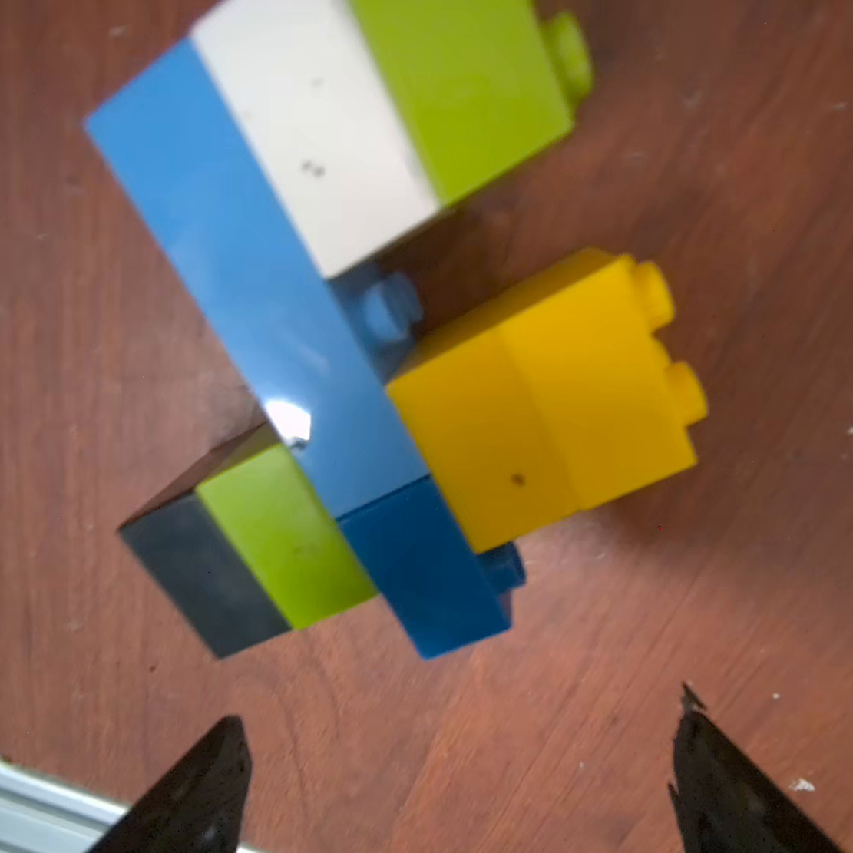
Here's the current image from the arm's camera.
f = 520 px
In this wrist-cam shot, is the white brick @ (328, 135) right of the fingers?
A) Yes B) No
Answer: B
Is the long blue brick @ (248, 302) less than 20 cm from the gripper's fingertips?
A) No B) Yes
Answer: B
For the fingertips, which is closer: the black brick @ (200, 573) or the small blue brick @ (431, 565)?
A) the black brick B) the small blue brick
Answer: B
How far in front of the end effector tip, along its axis, is the green brick @ (463, 87)?
Answer: 1.4 cm.
How far do the fingertips need to slide left or right to match up with the green brick @ (463, 87)?
Answer: Left by 0.2 cm.
